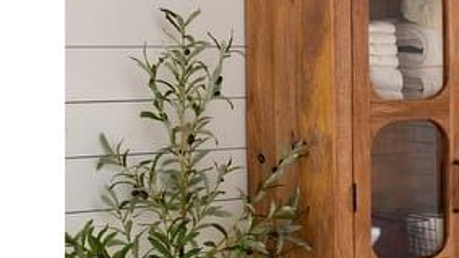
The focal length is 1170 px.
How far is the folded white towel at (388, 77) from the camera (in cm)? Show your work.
Opposite edges: (369, 78), (402, 78)
Real size ≈ 7.9 cm
Size in pixels = 402 - 369 = 33 px
Depth = focal length × real size / size in pixels = 1170 × 7.9 / 33 = 280.1 cm
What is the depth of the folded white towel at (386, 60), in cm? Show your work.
Opposite edges: (369, 61), (399, 60)
Real size ≈ 7.2 cm
Size in pixels = √((399 - 369)² + (61 - 60)²) = 30 px
Depth = focal length × real size / size in pixels = 1170 × 7.2 / 30 = 280.8 cm
